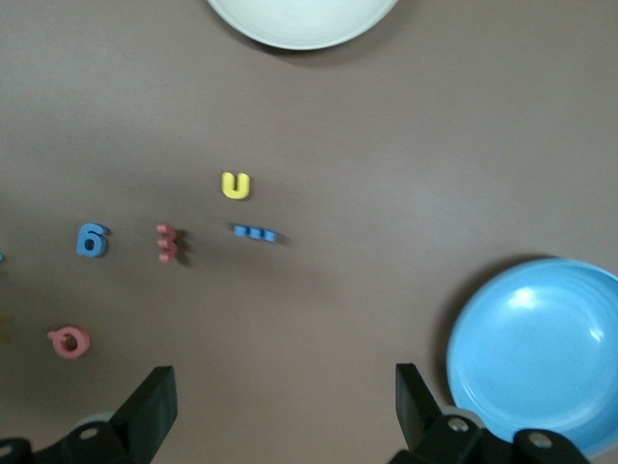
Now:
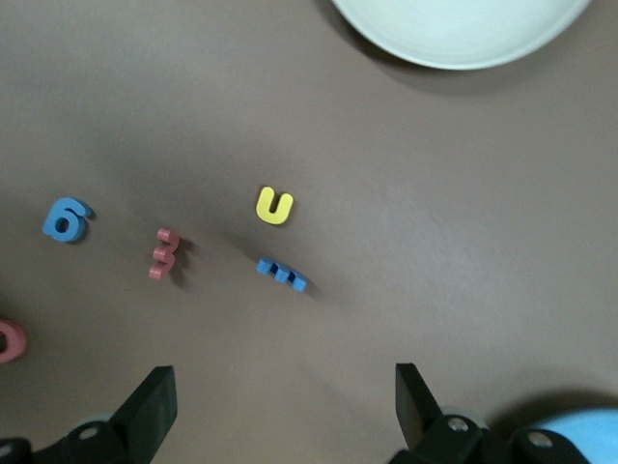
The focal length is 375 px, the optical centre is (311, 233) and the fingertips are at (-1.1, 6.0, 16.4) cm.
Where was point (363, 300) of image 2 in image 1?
[322, 236]
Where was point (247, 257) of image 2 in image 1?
[227, 229]
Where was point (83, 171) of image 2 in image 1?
[92, 201]
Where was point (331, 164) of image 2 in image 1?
[268, 142]
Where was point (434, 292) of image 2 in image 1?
[374, 215]
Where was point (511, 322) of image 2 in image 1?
[442, 220]
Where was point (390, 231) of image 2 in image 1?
[327, 178]
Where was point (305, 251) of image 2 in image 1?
[268, 211]
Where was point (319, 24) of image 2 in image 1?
[229, 43]
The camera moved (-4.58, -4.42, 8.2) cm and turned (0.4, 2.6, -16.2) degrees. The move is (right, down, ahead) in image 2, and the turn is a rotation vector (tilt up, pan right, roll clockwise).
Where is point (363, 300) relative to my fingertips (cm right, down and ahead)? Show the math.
Match in image 1: (322, 236)
Lens distortion: small
Corrected for the turn = (322, 236) rotated by (-0.4, -2.6, 16.2) degrees = (304, 239)
Parallax in y = 239 - 300 = -61 px
Pixels from centre = 239 - 233 = 6 px
Depth = (focal length × move down - pixels from centre × move ahead) / parallax = (375 × (-4.42) - 6 × 8.2) / (-61) = (-1657.5 - 49.2) / (-61) = -1706.7 / (-61) = 28.0 cm
Right of the camera = (x - centre x) × depth / focal length = (363 - 311) × 28.0 / 375 = 3.9 cm
Down from the camera = (y - centre y) × depth / focal length = (300 - 233) × 28.0 / 375 = 5.0 cm
From the fingertips = (right, down, depth) - fingertips = (3.9, 5.0, 28.0) - (-1.1, 6.0, 16.4) = (5.0, -1.0, 11.6) cm
Would closing now pinch that exact spot? no
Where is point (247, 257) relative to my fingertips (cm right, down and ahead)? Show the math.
Match in image 1: (227, 229)
Lens distortion: small
Corrected for the turn = (227, 229) rotated by (-0.4, -2.6, 16.2) degrees = (213, 206)
Parallax in y = 206 - 257 = -51 px
Pixels from centre = 206 - 233 = -27 px
Depth = (focal length × move down - pixels from centre × move ahead) / parallax = (375 × (-4.42) - (-27) × 8.2) / (-51) = (-1657.5 - (-221.4)) / (-51) = -1436.1 / (-51) = 28.2 cm
Right of the camera = (x - centre x) × depth / focal length = (247 - 311) × 28.2 / 375 = -4.8 cm
Down from the camera = (y - centre y) × depth / focal length = (257 - 233) × 28.2 / 375 = 1.8 cm
From the fingertips = (right, down, depth) - fingertips = (-4.8, 1.8, 28.2) - (-1.1, 6.0, 16.4) = (-3.7, -4.2, 11.8) cm
Would closing now pinch that exact spot? no
